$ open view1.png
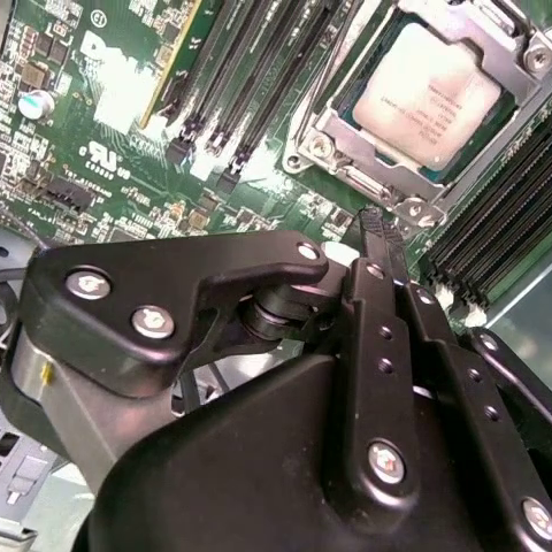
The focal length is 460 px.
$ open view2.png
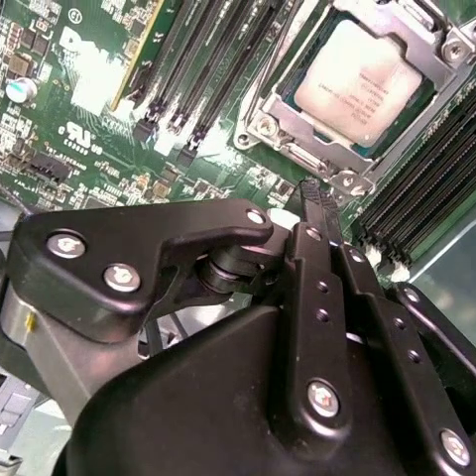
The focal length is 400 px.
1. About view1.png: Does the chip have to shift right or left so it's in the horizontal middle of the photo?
left
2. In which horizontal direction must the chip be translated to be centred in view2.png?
left
